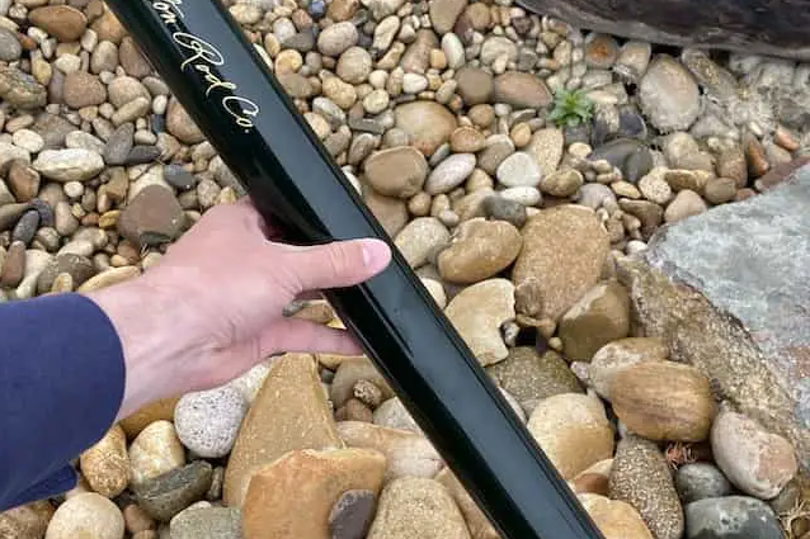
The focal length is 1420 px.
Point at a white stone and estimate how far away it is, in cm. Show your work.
Pixel: (210, 420)
Edge pixels: (187, 447), (238, 388)
Span in pixels = sqrt((238 - 187)**2 + (447 - 388)**2) = 78 px
Real span ~ 5.3 cm
Distance from the camera = focal length * real span / span in pixels = 1420 * 5.3 / 78 = 96.5 cm
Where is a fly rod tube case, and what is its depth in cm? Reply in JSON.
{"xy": [328, 212], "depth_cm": 86.2}
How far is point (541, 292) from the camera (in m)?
1.065
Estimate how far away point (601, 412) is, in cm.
99.3
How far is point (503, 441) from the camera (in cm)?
86.4
